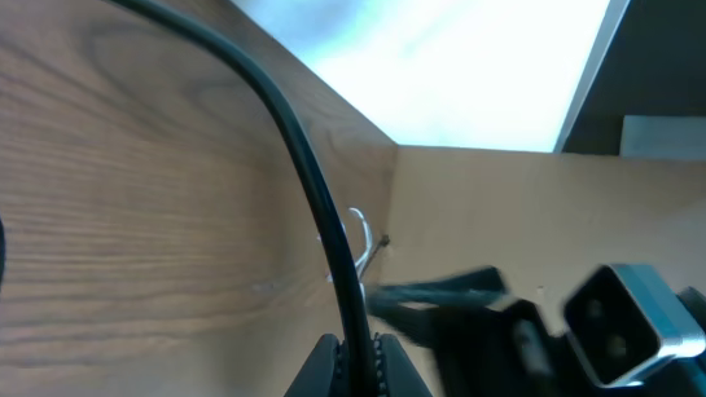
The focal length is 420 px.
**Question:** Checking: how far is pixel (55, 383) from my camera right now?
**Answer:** 30.5 cm.

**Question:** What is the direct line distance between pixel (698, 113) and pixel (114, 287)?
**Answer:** 92.8 cm.

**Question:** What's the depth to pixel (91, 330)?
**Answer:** 32.8 cm.

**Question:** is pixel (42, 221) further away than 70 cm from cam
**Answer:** No.

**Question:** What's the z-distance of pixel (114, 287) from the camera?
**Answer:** 34.5 cm.

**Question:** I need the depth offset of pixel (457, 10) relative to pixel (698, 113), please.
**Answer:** -29.4 cm.

